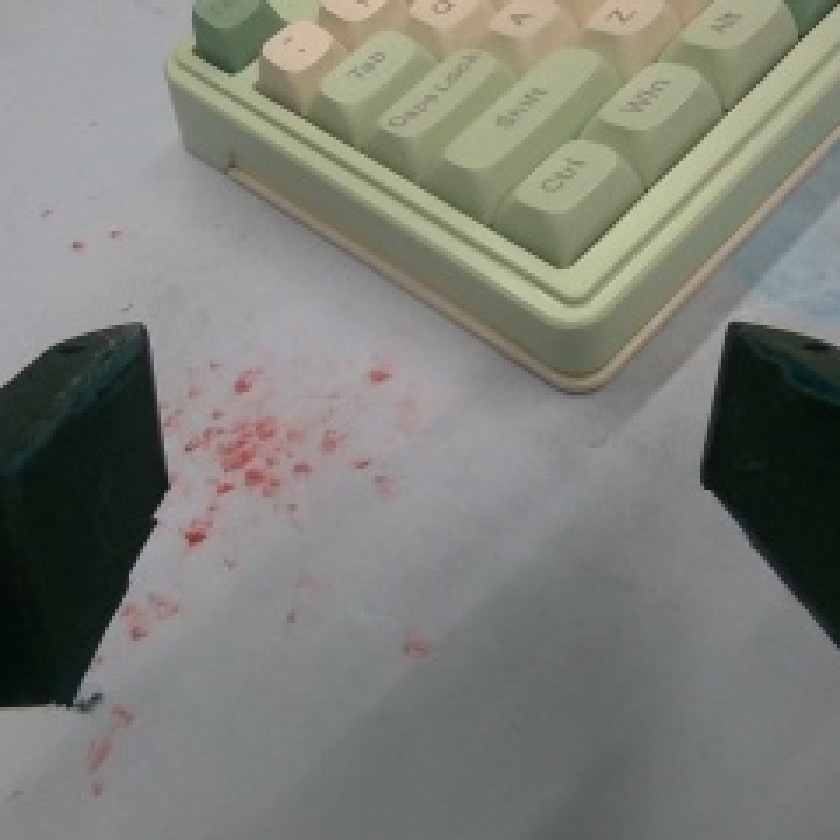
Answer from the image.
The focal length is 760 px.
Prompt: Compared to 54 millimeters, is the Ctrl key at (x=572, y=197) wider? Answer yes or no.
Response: No.

